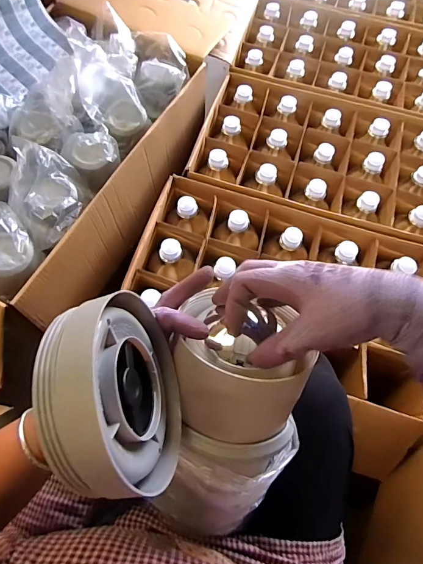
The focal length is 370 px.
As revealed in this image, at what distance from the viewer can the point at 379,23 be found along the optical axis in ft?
3.672

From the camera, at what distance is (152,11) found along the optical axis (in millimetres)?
964

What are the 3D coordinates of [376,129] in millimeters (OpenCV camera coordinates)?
(408, -377, 935)

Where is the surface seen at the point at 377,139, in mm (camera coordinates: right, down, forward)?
(418, -359, 950)

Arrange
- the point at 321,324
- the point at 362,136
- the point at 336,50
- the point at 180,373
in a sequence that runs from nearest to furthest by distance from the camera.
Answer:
the point at 321,324 < the point at 180,373 < the point at 362,136 < the point at 336,50

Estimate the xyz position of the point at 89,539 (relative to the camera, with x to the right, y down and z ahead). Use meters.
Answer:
(-0.097, 0.205, 0.289)

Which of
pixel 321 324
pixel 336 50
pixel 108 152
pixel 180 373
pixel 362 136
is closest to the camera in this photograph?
pixel 321 324

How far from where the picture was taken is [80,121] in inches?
32.83

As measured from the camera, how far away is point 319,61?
3.508 feet

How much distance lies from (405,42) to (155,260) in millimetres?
1003

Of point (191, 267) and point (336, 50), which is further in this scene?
point (336, 50)

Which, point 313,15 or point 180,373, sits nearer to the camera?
point 180,373

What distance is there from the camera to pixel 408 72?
1047mm

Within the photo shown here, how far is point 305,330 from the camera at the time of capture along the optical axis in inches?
10.99

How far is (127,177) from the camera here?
2.557 ft

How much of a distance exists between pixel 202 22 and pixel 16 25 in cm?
47.2

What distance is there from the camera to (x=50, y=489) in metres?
0.435

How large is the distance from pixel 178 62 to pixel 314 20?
52.8 centimetres

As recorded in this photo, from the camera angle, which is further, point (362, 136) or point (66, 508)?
point (362, 136)

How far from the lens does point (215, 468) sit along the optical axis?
0.334 m

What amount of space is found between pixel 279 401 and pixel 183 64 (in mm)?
811

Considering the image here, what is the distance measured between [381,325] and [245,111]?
85.6 centimetres

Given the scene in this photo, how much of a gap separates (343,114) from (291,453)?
0.887m
